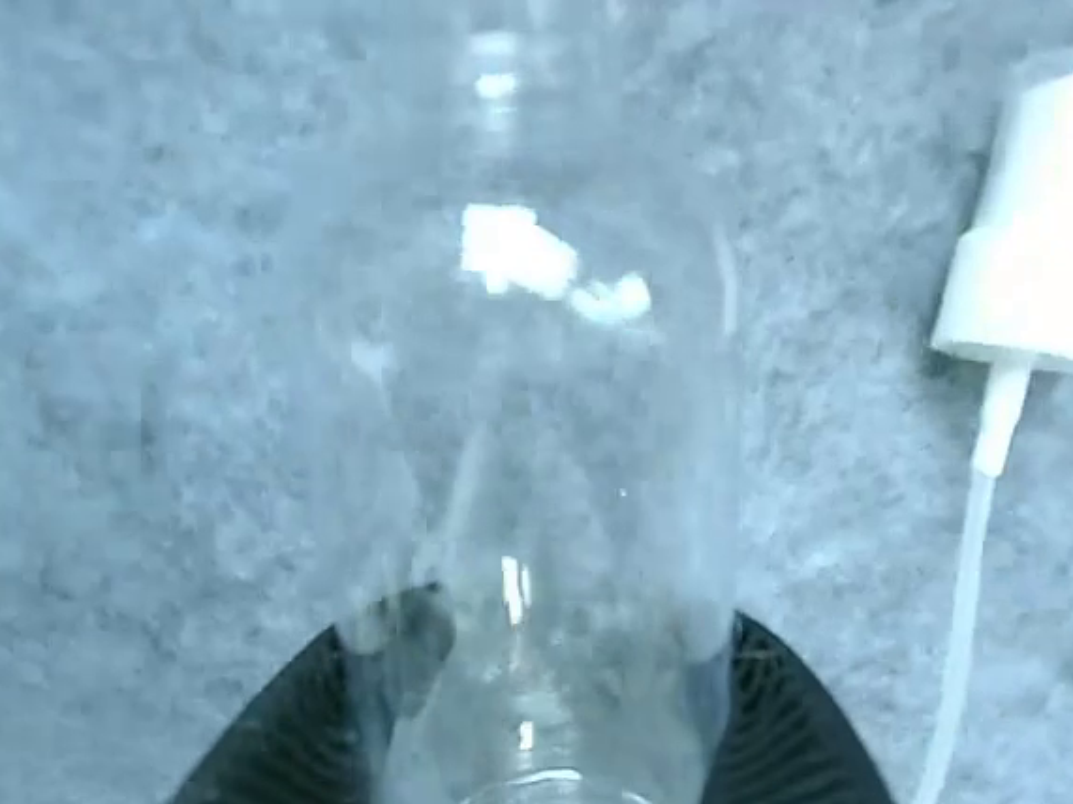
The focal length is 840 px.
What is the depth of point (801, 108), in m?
0.131
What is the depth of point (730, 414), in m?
0.146
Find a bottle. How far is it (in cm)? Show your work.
Location: (521, 389)
Endpoints: (316, 455), (737, 445)
Span in the image = √((737 − 316)² + (455 − 445)²) = 421 px
Physical span ≈ 7.4 cm
Depth = focal length × physical span ÷ span in the image = 840 × 7.4 ÷ 421 = 14.8 cm
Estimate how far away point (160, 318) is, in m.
0.148
